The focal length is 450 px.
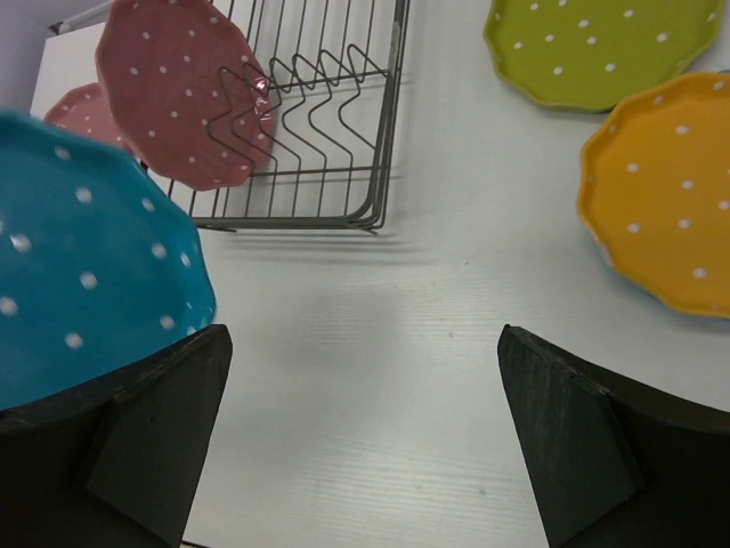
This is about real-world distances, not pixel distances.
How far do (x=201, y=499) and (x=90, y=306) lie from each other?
12.35 inches

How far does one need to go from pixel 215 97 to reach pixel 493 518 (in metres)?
0.473

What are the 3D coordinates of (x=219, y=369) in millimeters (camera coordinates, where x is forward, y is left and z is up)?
(140, 44, -30)

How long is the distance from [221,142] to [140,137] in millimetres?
84

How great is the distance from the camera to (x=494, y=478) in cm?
36.8

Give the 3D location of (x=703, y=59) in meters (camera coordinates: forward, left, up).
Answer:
(0.374, -0.288, 0.178)

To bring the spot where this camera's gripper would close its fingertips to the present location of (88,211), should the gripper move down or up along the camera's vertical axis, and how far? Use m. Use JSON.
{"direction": "up", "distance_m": 0.053}

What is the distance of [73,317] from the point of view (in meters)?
0.234

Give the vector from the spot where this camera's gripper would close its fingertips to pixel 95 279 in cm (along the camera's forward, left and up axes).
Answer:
(9.1, 14.3, 1.7)

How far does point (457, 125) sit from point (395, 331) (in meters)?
0.214

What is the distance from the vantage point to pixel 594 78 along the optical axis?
398 millimetres

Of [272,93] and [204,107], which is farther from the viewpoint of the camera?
[272,93]

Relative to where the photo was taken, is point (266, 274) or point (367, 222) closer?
point (367, 222)

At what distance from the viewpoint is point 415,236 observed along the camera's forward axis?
0.439 meters

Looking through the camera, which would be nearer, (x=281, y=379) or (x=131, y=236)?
(x=131, y=236)

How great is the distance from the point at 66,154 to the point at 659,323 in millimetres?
419

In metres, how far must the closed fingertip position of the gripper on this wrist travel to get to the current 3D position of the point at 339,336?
0.301

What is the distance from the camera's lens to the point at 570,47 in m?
0.413

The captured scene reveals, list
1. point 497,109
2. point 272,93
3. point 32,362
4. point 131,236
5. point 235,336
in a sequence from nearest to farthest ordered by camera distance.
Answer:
point 32,362, point 131,236, point 497,109, point 235,336, point 272,93

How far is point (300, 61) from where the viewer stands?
53.5cm

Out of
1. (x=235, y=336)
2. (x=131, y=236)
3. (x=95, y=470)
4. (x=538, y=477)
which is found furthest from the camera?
(x=235, y=336)

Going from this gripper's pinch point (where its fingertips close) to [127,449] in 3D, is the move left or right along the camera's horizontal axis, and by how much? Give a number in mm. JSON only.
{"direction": "left", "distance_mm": 46}

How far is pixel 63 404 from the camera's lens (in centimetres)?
8.1

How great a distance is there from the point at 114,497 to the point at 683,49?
1.600ft

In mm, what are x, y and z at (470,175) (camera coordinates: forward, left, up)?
(431, -105, 93)

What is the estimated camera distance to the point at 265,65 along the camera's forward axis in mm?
556

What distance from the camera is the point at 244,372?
18.77 inches
